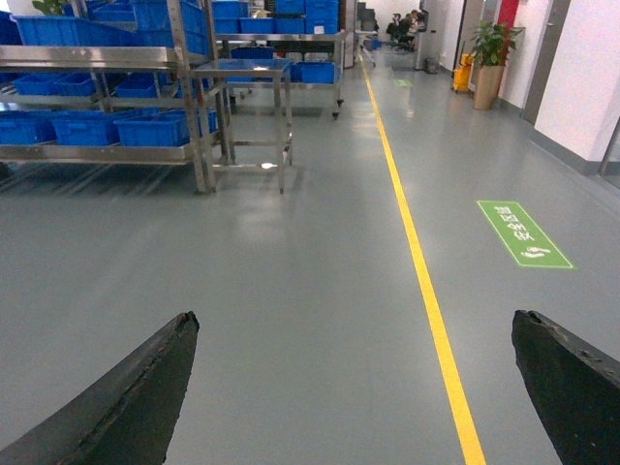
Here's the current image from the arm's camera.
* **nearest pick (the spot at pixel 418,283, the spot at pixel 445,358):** the spot at pixel 445,358
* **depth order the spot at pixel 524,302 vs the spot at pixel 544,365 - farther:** the spot at pixel 524,302
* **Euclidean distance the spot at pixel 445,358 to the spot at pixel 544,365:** 4.6 feet
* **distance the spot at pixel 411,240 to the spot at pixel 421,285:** 1.2 feet
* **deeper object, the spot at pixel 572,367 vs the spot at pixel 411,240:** the spot at pixel 411,240
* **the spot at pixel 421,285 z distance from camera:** 5.6 feet
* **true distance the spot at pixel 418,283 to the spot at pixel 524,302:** 1.4 feet
